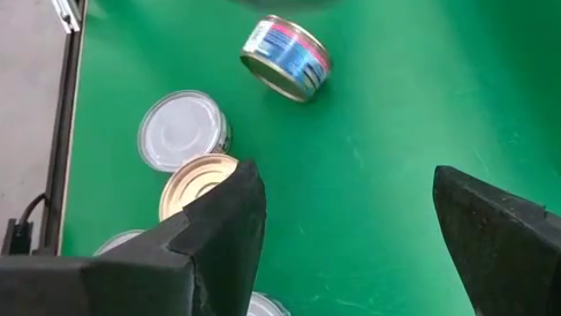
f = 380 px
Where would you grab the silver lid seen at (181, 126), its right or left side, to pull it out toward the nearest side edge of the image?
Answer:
Left
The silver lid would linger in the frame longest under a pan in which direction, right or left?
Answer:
Left
